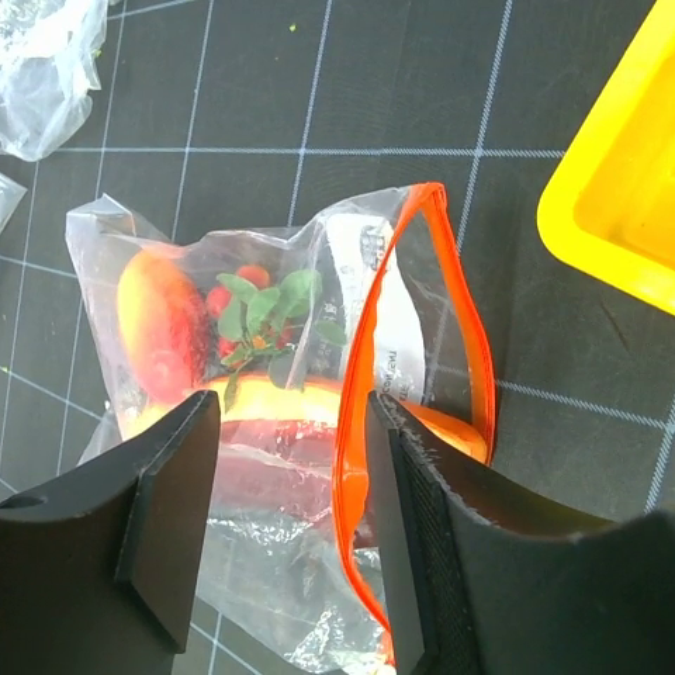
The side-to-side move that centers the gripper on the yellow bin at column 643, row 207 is 14.3 cm right.
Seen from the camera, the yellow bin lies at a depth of 22.3 cm.
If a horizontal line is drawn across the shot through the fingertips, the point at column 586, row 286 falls above it.
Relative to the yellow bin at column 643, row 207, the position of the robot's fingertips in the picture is lower.
